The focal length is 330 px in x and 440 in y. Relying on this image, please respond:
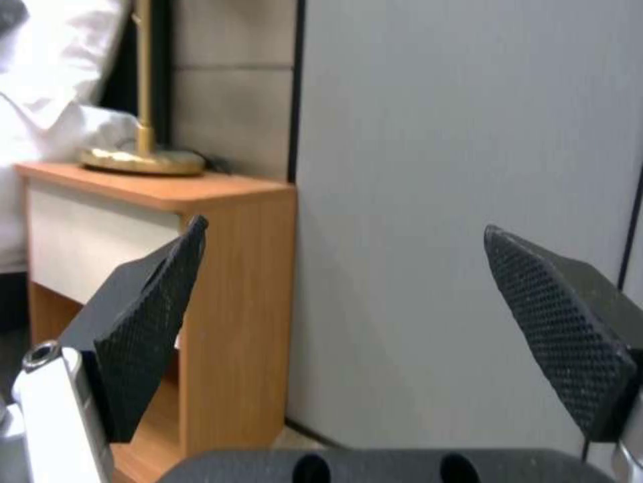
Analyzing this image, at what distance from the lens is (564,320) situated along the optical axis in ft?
0.269

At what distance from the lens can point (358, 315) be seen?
670 millimetres

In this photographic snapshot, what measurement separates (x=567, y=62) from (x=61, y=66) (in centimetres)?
91.5

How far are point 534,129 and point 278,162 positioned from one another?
0.469 meters

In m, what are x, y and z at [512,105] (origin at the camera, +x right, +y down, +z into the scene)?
(0.300, -0.163, 0.512)

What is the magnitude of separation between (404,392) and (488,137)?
386mm

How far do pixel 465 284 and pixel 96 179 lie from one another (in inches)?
23.96

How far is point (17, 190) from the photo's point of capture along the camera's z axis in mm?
568

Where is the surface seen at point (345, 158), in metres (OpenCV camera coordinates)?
(0.046, -0.124, 0.641)

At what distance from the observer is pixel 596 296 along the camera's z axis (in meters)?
0.079

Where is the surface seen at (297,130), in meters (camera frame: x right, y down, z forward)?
(-0.051, -0.176, 0.679)

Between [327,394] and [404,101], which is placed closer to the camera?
[404,101]

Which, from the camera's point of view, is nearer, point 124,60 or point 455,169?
point 455,169

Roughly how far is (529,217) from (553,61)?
177 millimetres

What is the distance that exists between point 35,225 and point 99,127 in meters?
0.206

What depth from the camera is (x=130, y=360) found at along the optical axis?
78mm

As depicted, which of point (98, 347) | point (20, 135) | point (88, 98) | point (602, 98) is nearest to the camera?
point (98, 347)

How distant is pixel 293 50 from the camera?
658mm

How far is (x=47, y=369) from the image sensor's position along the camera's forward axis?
0.065 m

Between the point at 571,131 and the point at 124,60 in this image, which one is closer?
the point at 571,131

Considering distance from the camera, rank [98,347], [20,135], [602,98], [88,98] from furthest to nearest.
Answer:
[88,98] → [20,135] → [602,98] → [98,347]

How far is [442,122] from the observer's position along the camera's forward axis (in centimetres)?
55.8

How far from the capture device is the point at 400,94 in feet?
1.910
